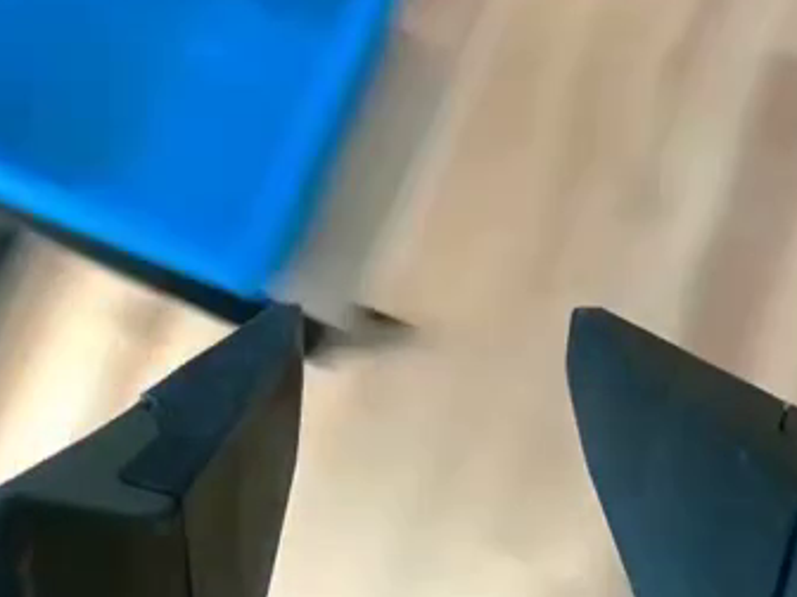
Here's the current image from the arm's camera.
[request] Which lateral direction decreases the gripper's distance from the blue basket seen at column 81, row 22?
[reply] Left.
[request] After a forward step of 30 cm, would the gripper's fingertips sit short of the blue basket seen at column 81, row 22? True or false?
[reply] False.
